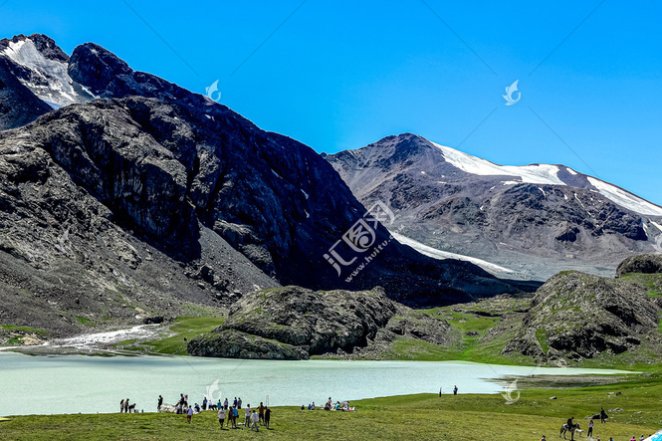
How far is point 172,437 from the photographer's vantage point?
49.9 meters

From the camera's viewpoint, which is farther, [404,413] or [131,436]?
[404,413]

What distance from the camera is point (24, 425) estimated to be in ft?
178

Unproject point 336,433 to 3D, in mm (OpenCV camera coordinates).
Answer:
(657, 21736, 57122)

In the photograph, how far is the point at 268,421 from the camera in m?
56.7

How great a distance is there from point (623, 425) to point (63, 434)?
215 ft

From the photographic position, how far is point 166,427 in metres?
54.4

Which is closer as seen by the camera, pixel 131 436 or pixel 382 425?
pixel 131 436

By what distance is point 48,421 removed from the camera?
5702 centimetres

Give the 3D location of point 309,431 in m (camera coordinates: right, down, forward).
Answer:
(-2.18, 21.62, 57.51)

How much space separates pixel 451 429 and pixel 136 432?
108 ft

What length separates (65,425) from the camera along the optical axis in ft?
178

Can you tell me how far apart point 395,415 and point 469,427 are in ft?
36.9

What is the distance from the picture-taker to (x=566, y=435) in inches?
2524

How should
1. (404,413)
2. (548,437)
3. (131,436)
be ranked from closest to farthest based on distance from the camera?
(131,436), (548,437), (404,413)

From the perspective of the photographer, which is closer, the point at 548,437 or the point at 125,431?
the point at 125,431

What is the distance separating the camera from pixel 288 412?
70.8m

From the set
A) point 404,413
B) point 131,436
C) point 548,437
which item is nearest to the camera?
point 131,436

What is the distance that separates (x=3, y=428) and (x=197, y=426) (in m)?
17.0

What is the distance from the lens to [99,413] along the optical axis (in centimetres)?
6762

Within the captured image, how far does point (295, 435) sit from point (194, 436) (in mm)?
9696

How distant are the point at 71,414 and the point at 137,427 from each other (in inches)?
609

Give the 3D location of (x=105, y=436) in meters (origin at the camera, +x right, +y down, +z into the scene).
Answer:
(-19.17, 18.50, 49.03)
